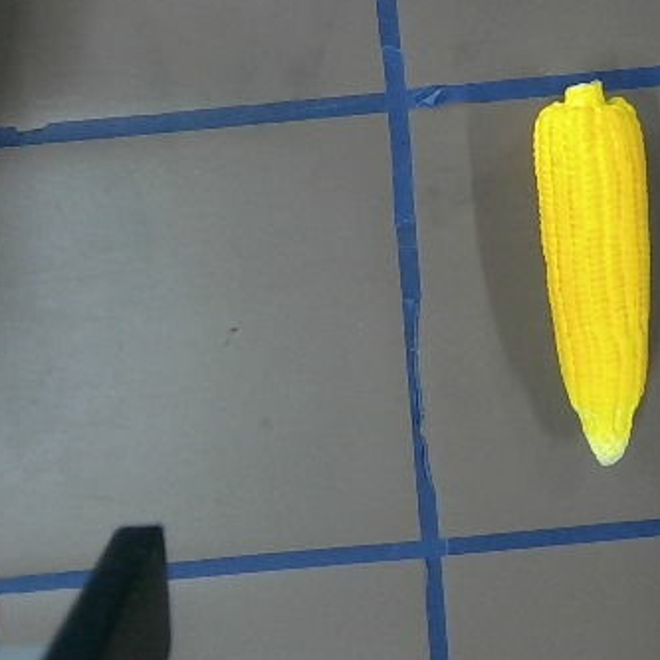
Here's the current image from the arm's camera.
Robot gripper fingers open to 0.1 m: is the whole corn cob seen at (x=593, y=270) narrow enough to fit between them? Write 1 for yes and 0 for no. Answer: 1
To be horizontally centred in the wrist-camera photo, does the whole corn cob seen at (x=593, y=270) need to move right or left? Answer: left
